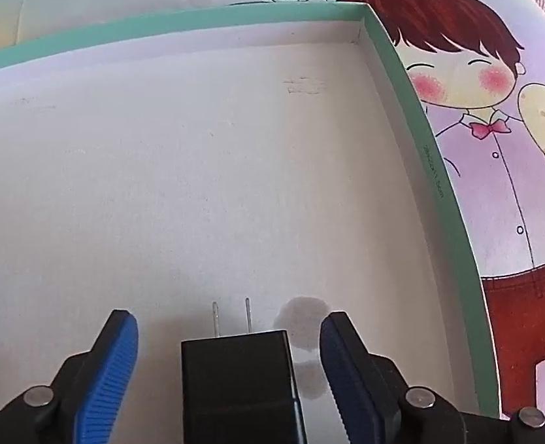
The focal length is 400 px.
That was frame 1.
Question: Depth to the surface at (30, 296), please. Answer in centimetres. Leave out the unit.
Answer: 16.1

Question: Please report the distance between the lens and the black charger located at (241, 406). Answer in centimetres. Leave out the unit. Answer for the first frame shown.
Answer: 12.2

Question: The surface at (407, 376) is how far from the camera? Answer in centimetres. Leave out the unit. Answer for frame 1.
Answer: 15.3

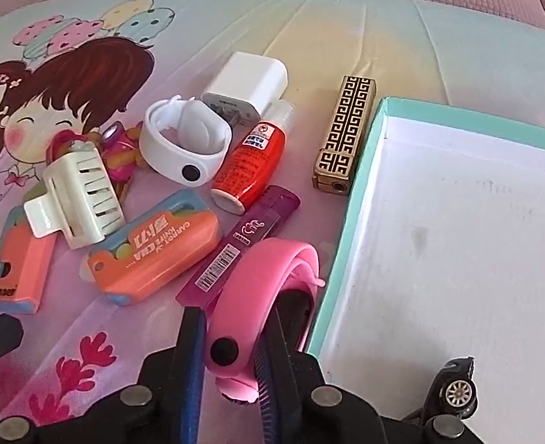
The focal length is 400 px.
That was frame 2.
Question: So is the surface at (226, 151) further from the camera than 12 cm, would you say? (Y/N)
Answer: Y

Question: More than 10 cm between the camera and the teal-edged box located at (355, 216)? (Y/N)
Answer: Y

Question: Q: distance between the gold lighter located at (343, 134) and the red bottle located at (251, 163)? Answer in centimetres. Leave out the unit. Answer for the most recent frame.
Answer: 5.4

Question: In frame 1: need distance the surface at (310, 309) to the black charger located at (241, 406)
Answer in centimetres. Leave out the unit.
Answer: 5.6

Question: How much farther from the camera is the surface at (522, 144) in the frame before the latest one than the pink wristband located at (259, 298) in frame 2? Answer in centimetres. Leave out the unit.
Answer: 9.1

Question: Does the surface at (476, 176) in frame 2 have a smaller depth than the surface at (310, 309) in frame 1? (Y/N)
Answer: N

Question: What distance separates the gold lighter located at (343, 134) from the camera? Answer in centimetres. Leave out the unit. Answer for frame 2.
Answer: 21.8

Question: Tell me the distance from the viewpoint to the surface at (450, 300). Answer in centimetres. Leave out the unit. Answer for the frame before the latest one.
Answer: 16.1

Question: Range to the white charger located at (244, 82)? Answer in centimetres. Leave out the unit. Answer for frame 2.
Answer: 23.7

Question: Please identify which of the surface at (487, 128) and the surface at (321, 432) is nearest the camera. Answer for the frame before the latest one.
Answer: surface at (321, 432)

